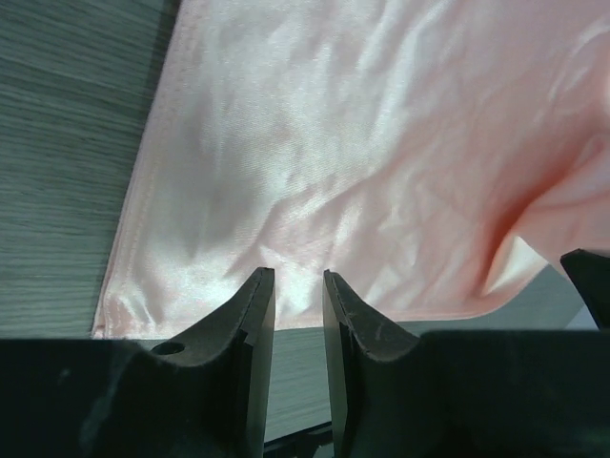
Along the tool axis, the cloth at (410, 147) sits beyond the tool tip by eight centimetres.
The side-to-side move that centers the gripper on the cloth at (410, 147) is six centimetres right.
